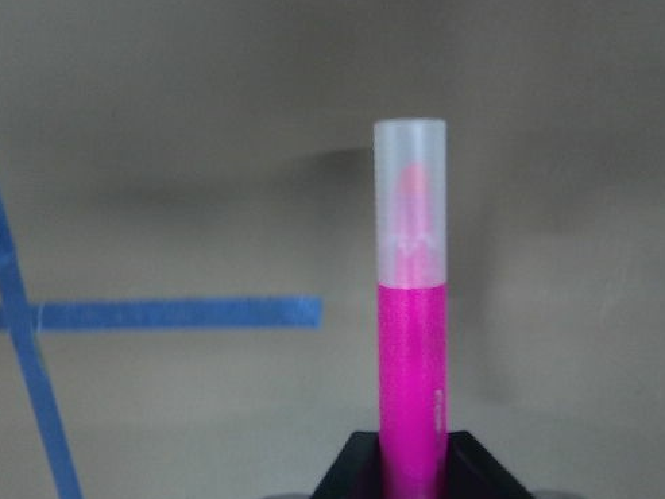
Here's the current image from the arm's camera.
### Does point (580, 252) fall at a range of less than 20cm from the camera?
Yes.

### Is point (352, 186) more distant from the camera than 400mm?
No.

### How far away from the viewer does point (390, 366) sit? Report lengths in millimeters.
138mm.

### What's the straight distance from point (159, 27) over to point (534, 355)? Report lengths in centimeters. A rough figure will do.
13cm.

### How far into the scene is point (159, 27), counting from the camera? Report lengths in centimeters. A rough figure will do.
17cm.

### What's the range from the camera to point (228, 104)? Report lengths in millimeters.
169mm.

